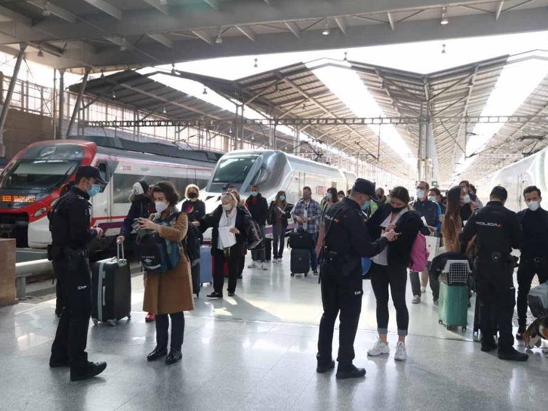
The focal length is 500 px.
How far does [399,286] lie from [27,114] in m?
22.5

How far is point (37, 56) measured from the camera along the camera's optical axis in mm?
20512

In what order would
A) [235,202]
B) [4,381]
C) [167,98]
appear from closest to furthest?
[4,381] → [235,202] → [167,98]

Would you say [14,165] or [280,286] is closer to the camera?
[280,286]

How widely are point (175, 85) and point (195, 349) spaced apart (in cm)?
2152

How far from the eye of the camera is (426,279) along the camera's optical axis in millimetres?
7473

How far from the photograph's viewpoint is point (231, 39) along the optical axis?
18.3 metres

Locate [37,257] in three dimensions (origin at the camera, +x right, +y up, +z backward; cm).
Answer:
(-409, -90, -880)

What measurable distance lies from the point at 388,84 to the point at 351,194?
743 inches

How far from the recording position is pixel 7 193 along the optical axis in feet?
34.0

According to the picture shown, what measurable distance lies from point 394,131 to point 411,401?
33704 millimetres

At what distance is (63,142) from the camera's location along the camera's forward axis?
1149 cm

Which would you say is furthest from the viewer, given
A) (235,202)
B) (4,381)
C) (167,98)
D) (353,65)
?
(167,98)

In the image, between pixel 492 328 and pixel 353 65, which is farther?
pixel 353 65

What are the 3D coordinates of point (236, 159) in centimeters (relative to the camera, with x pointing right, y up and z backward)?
(-105, 128, -1410)

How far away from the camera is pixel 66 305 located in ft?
13.5

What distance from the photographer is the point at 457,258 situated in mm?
5332

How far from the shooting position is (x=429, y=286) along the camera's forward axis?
8.08 metres

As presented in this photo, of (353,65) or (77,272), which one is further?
(353,65)

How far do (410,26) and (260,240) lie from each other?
453 inches

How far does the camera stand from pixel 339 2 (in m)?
14.1

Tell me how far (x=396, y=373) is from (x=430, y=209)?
153 inches

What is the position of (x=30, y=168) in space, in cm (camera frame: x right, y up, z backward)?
(-522, 79, -1088)
